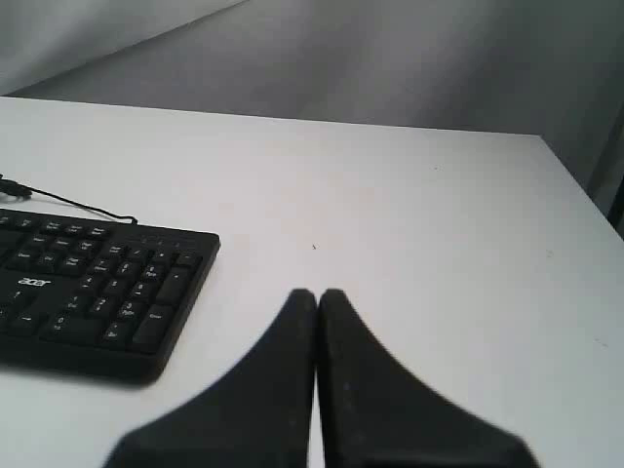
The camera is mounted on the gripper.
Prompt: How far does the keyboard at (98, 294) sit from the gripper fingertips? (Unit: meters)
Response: Distance is 0.272 m.

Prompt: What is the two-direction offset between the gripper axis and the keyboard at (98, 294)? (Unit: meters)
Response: The gripper should go 0.150 m left and 0.100 m down.

